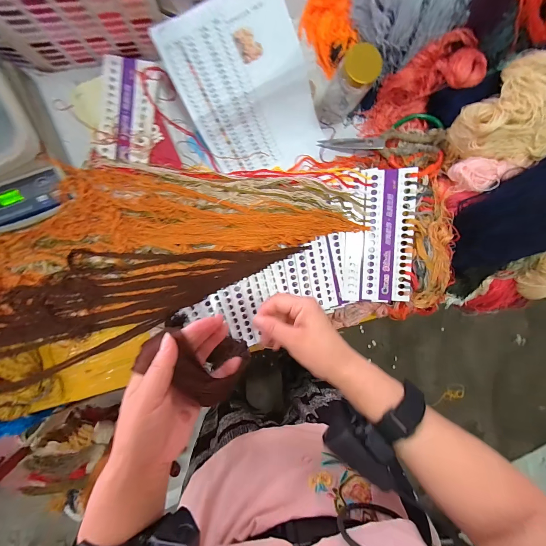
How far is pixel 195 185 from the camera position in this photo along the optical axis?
0.515 m

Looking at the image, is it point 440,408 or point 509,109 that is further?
point 440,408

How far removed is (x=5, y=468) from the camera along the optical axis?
0.954 metres

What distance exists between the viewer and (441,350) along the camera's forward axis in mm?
1217

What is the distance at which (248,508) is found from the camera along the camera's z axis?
30.0 cm

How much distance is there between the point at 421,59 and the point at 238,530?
2.291 ft

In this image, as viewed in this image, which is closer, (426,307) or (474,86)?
(474,86)

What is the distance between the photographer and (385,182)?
0.510 m

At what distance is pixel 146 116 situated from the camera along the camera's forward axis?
488mm

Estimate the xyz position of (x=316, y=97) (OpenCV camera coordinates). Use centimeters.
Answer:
(8.3, -33.4, 53.3)

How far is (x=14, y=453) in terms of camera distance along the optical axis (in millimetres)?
1017

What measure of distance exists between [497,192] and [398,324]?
0.877m

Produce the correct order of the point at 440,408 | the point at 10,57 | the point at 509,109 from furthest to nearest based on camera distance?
the point at 440,408, the point at 10,57, the point at 509,109

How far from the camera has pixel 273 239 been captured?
50.8cm

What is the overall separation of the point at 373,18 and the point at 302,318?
51.0 centimetres

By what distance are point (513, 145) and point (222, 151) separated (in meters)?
0.461

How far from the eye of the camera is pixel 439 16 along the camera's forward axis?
1.411 ft

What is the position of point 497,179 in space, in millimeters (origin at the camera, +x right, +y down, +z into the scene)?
(349, -145, 434)

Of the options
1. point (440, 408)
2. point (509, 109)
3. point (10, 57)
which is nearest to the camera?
point (509, 109)

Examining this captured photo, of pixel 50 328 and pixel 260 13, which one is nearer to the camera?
pixel 260 13

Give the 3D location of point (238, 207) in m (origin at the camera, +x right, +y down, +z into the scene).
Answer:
(-0.062, -0.118, 0.502)

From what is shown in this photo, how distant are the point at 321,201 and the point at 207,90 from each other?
26.7 centimetres

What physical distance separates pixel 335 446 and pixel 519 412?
1492 millimetres
